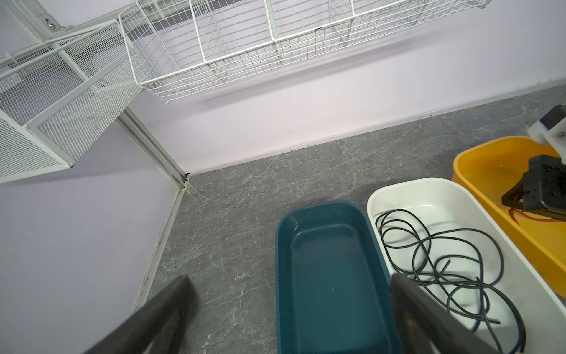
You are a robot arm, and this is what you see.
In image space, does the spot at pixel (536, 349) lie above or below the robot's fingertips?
below
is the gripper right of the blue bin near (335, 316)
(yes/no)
no
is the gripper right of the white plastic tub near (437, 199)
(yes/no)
no
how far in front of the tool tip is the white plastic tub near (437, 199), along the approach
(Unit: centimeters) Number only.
24.7
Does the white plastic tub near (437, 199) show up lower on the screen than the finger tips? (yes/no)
no
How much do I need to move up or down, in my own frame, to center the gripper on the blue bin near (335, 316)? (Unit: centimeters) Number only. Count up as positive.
-24.4
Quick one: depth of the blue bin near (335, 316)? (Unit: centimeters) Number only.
31.8
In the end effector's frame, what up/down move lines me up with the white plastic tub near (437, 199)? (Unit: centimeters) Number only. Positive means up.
-11.9
